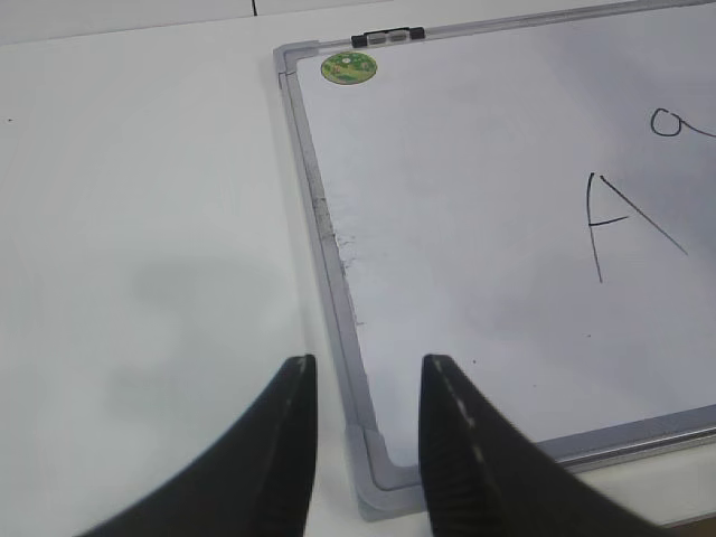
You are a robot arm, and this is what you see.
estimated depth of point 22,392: 338 millimetres.
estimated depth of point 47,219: 426 millimetres.
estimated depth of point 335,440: 316 millimetres.
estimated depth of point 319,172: 450 millimetres.
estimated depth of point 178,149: 475 millimetres.
